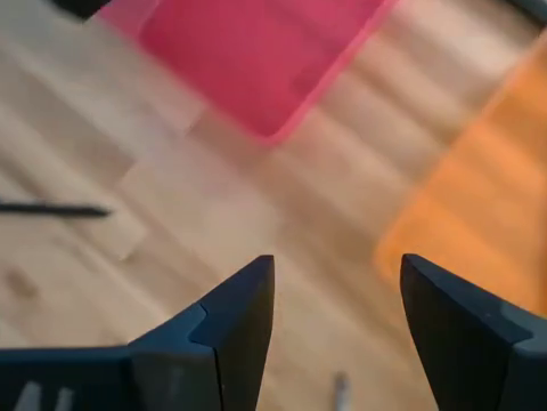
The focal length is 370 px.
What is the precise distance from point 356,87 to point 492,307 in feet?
0.96

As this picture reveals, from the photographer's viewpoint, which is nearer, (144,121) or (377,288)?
(377,288)

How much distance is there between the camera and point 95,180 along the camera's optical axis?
1.128 feet

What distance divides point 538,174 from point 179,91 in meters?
0.33

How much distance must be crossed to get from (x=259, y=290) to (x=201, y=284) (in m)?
0.26

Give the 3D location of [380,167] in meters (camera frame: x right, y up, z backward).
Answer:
(0.096, 0.034, -0.324)

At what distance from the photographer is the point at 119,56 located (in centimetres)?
34.8

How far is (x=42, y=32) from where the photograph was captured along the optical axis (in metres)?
0.35

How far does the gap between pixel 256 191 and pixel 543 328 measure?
0.922ft

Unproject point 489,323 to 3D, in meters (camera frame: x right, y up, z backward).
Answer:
(0.039, -0.021, -0.063)

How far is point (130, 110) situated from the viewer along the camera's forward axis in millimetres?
345

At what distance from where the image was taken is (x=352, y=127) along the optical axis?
328mm

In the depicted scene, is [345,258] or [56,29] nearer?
[345,258]

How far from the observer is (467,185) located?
31.5cm

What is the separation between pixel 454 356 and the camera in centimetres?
7.3

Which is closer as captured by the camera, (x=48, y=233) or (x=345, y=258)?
(x=345, y=258)

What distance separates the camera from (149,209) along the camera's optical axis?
0.34m

